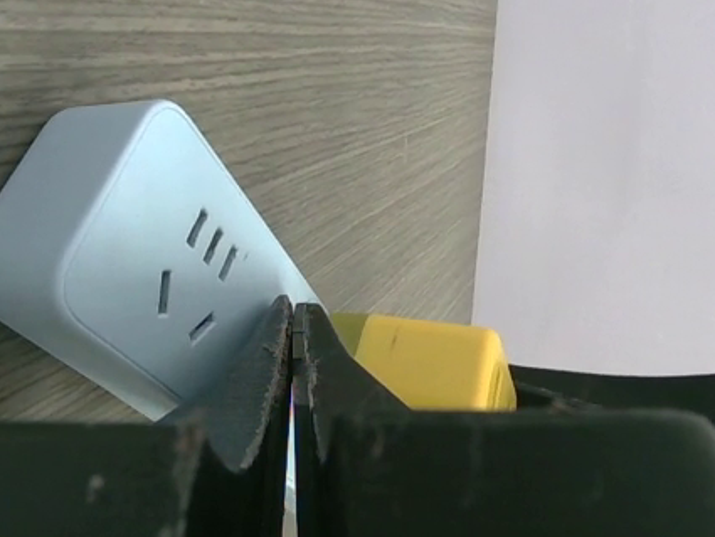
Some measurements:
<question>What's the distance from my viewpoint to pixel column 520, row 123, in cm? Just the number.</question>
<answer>50.7</answer>
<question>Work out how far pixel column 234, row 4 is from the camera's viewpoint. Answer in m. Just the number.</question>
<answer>0.168</answer>
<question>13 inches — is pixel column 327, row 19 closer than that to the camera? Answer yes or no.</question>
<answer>Yes</answer>
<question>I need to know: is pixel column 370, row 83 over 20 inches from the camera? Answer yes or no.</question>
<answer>No</answer>
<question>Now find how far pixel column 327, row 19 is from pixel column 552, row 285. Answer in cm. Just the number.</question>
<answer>36.8</answer>
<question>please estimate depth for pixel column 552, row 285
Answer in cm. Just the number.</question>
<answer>53.3</answer>
